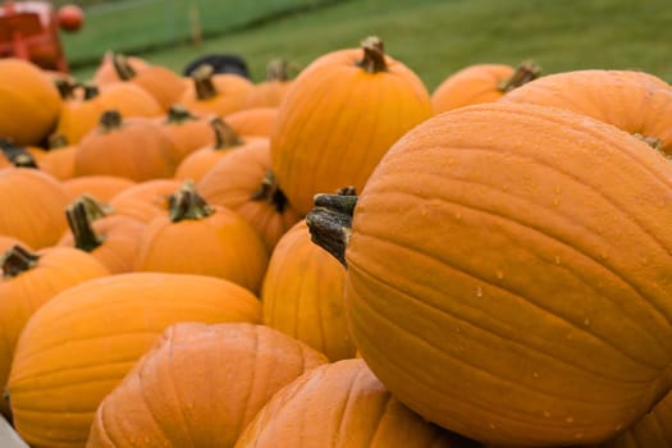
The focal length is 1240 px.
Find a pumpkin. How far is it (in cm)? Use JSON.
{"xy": [343, 120], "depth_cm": 165.8}
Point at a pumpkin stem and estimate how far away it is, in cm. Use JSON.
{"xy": [333, 222], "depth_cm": 112.2}
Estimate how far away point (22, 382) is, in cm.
147.6
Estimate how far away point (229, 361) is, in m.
1.256
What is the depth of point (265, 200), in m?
1.881
